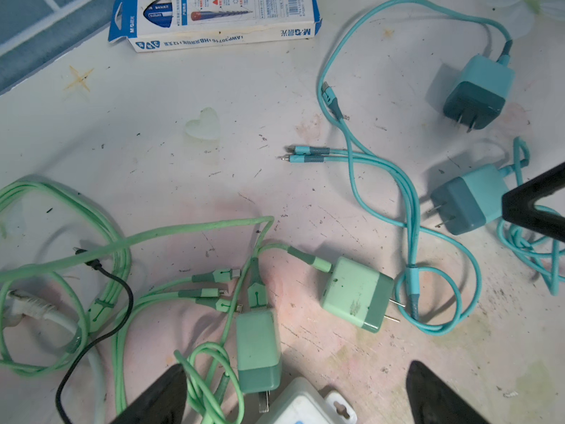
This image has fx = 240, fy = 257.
Need the mint plug adapter near (476,100)'s length. Give it in inches. Tell me briefly.
Around 2.8 inches, longest side.
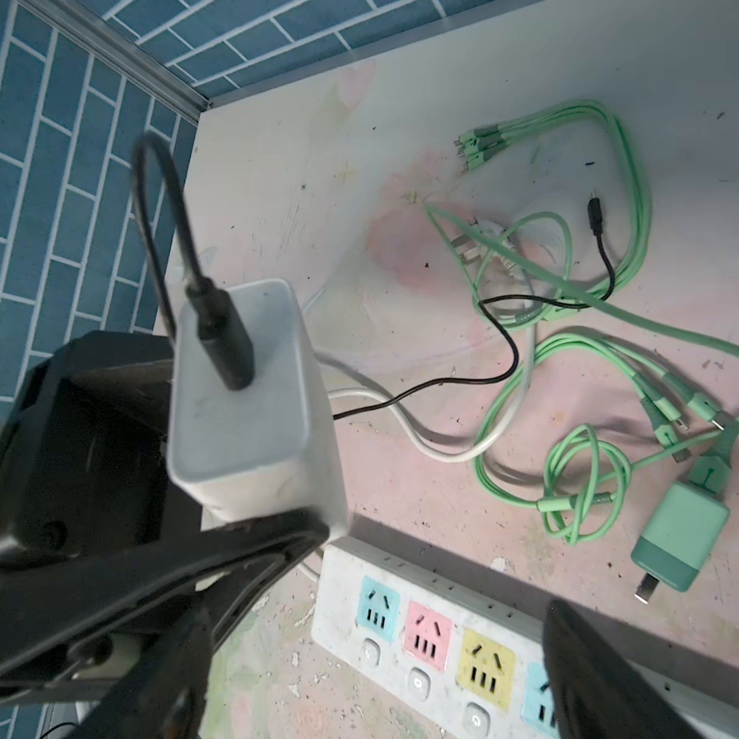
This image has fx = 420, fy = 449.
Need the teal end socket near (670,552)'s length. Give it in inches. Tell me briefly.
Around 1.8 inches, longest side.
